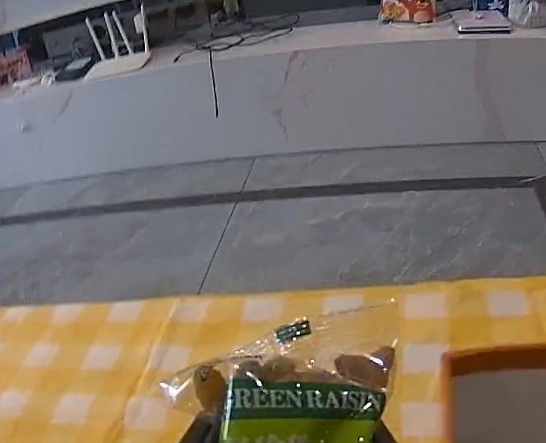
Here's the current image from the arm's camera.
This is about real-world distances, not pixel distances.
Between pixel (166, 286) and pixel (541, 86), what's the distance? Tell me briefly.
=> ~104 centimetres
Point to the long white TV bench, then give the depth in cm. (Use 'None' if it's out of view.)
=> (302, 93), 151 centimetres
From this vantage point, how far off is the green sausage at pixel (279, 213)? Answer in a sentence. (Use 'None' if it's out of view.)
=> None
